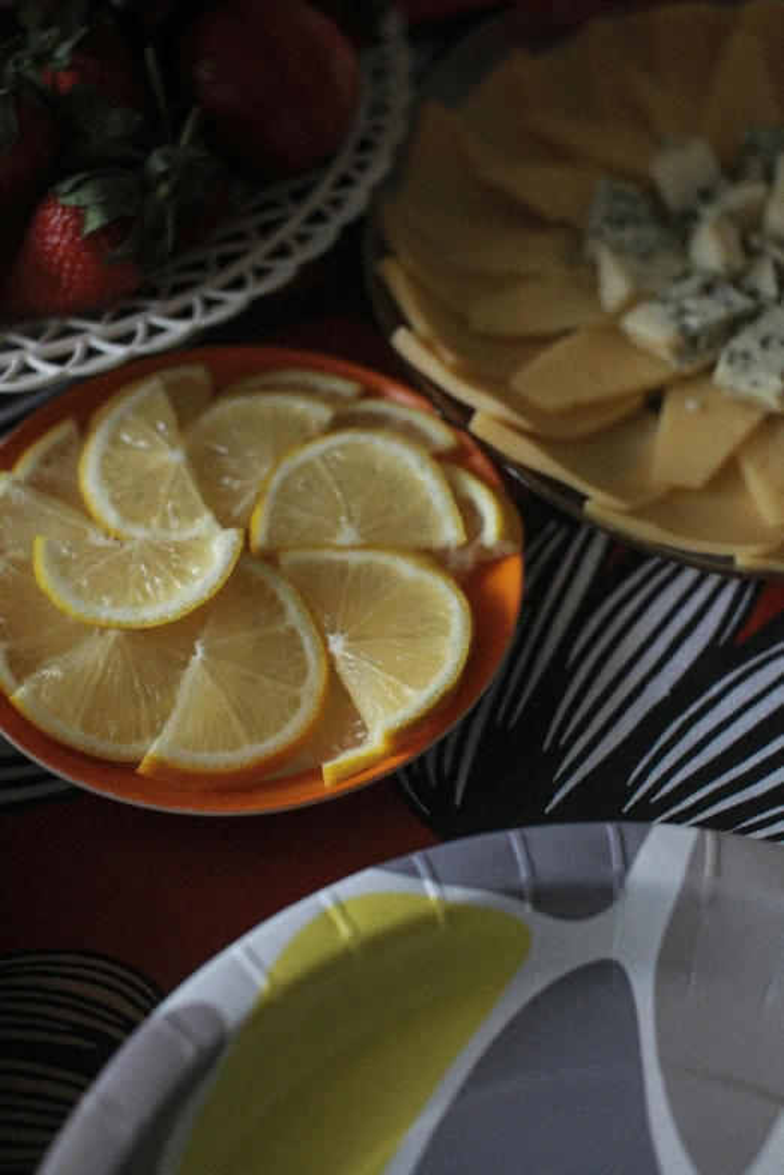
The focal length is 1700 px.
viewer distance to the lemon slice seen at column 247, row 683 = 430 millimetres.
